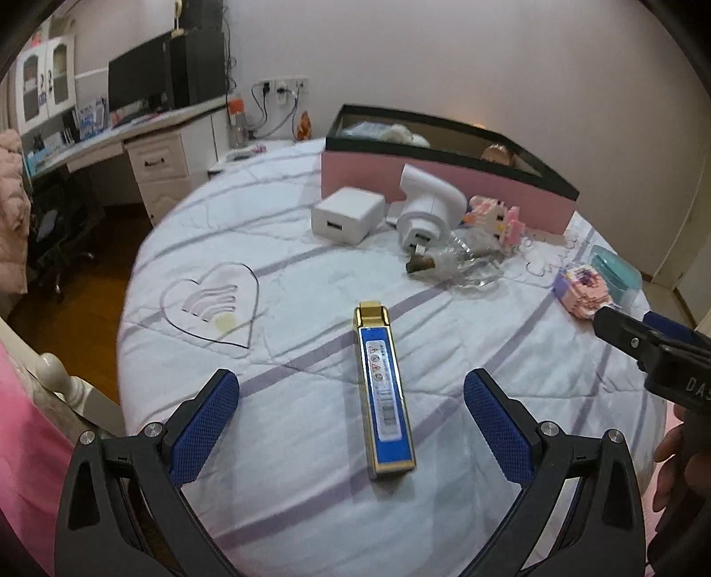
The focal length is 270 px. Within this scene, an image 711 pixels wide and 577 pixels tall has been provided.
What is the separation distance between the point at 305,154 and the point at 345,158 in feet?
0.46

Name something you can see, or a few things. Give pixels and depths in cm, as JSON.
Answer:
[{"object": "pink box", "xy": [363, 171], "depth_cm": 22.4}, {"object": "bed", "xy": [289, 249], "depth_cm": 18.4}, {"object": "blue-and-gold bar", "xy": [385, 391], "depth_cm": 10.2}]

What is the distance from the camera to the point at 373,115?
0.37 m

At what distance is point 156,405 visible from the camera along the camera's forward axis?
0.331 feet

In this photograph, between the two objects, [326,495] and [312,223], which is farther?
[312,223]

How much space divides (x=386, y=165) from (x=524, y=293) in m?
0.15

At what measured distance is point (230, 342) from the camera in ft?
0.42

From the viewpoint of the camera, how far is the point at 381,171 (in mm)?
222

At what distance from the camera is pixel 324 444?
0.10 m

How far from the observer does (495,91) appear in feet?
3.10

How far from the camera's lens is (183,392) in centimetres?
10.8

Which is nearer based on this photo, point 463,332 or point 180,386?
point 180,386

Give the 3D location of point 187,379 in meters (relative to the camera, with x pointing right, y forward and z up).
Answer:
(-0.079, 0.112, -0.042)

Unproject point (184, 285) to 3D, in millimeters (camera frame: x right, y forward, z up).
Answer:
(-104, 152, 4)

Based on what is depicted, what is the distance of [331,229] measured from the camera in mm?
193

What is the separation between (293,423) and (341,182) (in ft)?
0.66

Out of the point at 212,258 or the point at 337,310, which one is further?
the point at 212,258

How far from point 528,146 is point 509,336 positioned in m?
1.56
